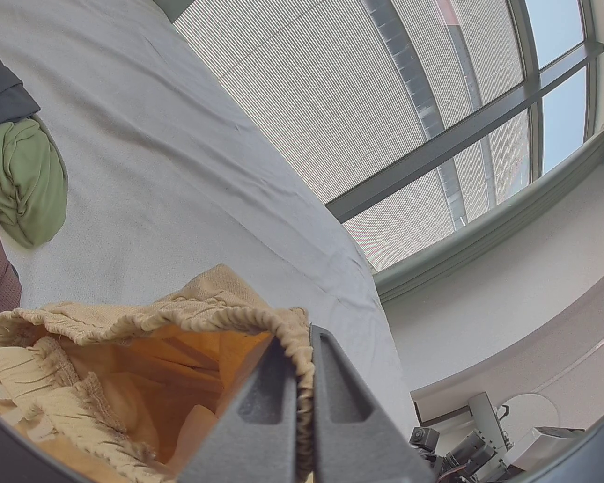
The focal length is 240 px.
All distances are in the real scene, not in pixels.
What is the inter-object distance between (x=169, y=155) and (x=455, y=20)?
1.493m

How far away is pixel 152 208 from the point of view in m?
0.324

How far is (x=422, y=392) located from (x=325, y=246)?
173.9 centimetres

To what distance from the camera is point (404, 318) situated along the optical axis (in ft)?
6.533

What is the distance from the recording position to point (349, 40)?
87.8 centimetres

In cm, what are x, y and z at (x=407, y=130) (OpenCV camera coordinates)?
(62.5, -63.4, 126.0)

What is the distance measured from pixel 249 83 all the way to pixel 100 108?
0.878 meters

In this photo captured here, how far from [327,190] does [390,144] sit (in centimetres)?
47.9

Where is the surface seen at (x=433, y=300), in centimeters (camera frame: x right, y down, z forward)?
(110.8, 52.4, 192.0)

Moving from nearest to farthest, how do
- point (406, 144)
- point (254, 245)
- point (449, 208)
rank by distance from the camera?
1. point (254, 245)
2. point (406, 144)
3. point (449, 208)

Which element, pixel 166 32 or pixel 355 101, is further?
pixel 355 101

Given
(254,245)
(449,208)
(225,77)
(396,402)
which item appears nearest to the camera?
(254,245)

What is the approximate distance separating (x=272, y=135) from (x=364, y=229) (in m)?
0.857

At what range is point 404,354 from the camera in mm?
1861

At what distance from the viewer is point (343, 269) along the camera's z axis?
3.436ft

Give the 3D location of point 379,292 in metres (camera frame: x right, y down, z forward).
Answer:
(0.638, 0.429, 1.971)

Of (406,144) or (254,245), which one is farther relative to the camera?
(406,144)

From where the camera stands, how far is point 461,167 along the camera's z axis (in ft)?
4.491

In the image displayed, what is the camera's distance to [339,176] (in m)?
1.428

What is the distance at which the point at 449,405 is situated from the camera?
1841mm

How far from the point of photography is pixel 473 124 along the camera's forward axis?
1.177 m

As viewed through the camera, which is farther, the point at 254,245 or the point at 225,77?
the point at 225,77

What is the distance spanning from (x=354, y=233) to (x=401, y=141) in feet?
2.195
